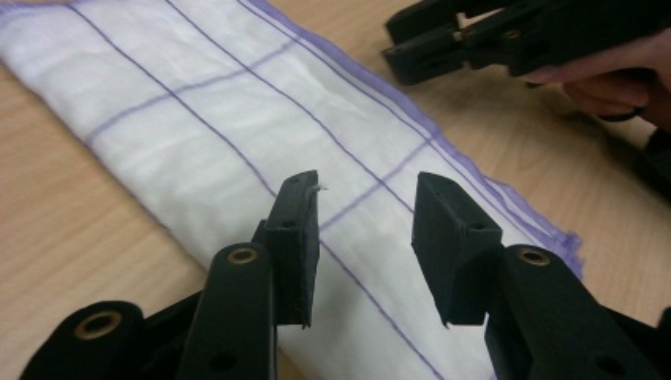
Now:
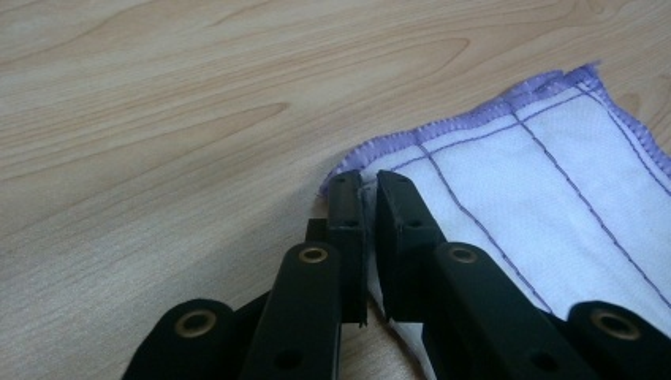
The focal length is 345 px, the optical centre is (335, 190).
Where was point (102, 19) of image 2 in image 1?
out of view
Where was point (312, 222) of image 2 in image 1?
on the gripper
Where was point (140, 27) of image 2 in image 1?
out of view
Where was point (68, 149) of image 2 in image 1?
out of view
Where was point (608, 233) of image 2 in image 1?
[207, 39]
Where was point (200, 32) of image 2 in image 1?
out of view
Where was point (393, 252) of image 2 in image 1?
on the gripper
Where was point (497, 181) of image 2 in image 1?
[127, 24]
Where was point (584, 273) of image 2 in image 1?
[181, 57]
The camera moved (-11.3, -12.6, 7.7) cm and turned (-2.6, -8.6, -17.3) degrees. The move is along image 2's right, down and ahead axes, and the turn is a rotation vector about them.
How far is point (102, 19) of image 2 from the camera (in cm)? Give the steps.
In image 1: out of view, so can't triangulate
Depth: about 12.7 cm
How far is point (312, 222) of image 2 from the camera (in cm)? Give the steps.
In image 1: it moves with the camera, so can't triangulate
Depth: about 8.8 cm
